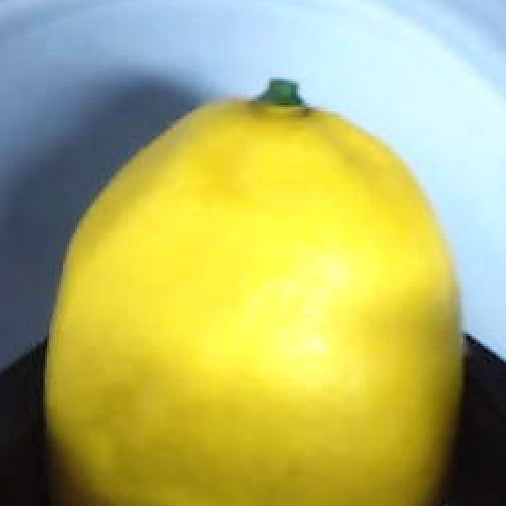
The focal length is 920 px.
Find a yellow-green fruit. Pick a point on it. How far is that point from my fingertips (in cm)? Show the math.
Where the fingertips would meet: at (255, 355), depth ≈ 13.3 cm
Yellow-green fruit: at (251, 395), depth ≈ 8.9 cm
Ahead = object depth - fingertip depth = 8.9 - 13.3 = -4.4 cm
Right of the fingertips ≈ 0.0 cm
Down from the fingertips ≈ -0.5 cm
Distance = sqrt(ahead^2 + right^2 + down^2) = sqrt((-4.4)^2 + 0.0^2 + (-0.5)^2) = 4.4 cm
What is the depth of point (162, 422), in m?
0.091
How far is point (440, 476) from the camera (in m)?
0.104
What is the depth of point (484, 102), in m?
0.195
